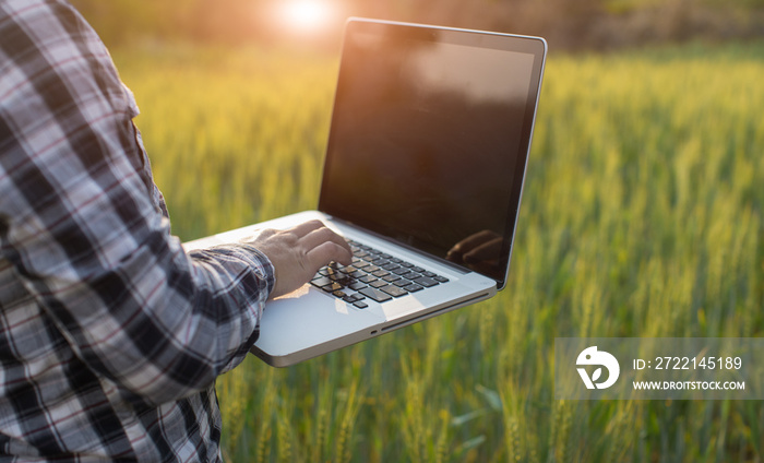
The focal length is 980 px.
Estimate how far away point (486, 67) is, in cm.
108.7
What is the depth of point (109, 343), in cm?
72.0
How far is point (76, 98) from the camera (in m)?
0.704
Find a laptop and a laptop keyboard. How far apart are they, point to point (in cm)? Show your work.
Laptop: pixel (409, 182), depth ~ 118.9 cm
Laptop keyboard: pixel (373, 277), depth ~ 108.1 cm
Offset in the image plane ~ 11.8 cm
Depth offset = 118.9 - 108.1 = 10.8 cm
Straight-line distance = sqrt(offset in the image plane**2 + depth offset**2) = sqrt(11.8**2 + 10.8**2) = 16.0 cm
